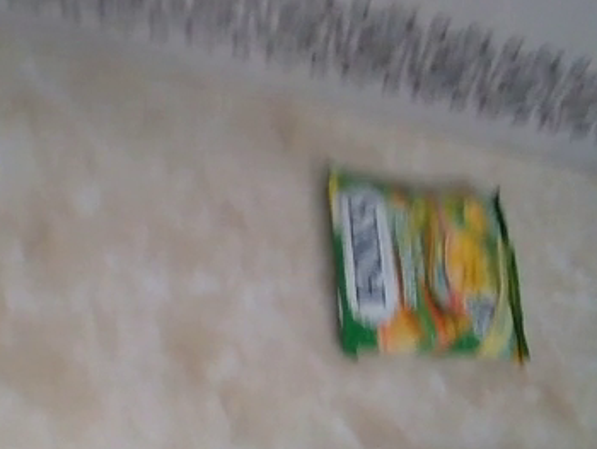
Ranking point (546, 98) and point (347, 24) by distance from the camera, which comes out farther?
1: point (347, 24)
2: point (546, 98)
2
From the green snack packet located at (423, 267), how far is point (546, 98)?
1: 0.076 m
2: 0.275 m
3: 0.117 m
4: 0.179 m
4
depth from camera for the green snack packet located at (423, 267)
1: 0.477 m
2: 0.713 m
1
